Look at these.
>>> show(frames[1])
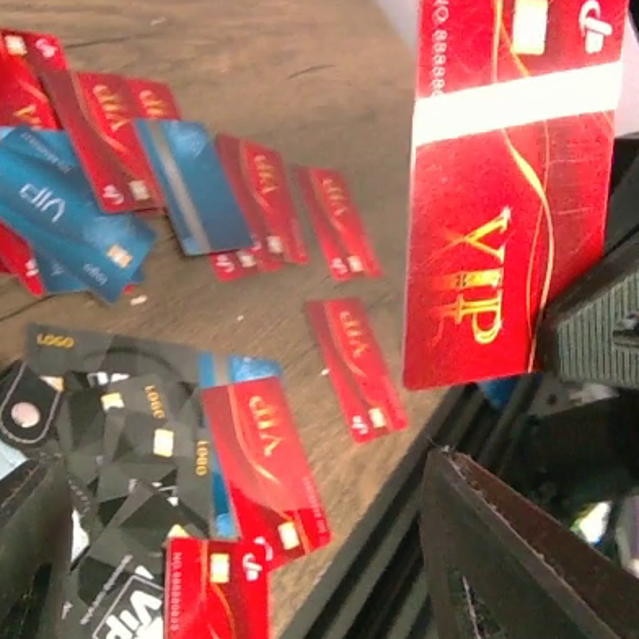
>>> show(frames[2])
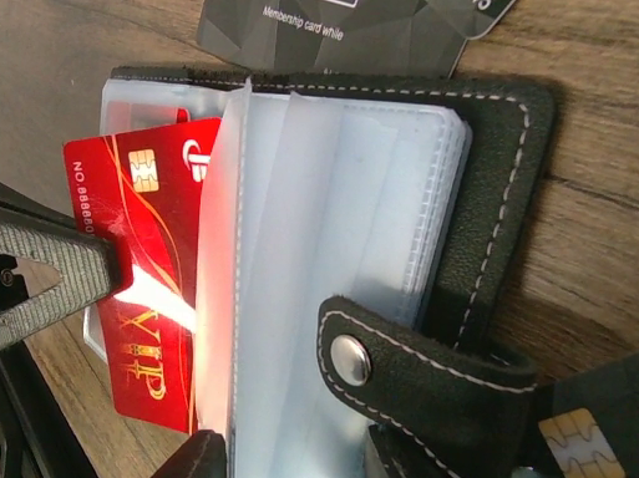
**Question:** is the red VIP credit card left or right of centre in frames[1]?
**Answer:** right

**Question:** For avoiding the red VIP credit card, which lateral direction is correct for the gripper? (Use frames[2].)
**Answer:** right

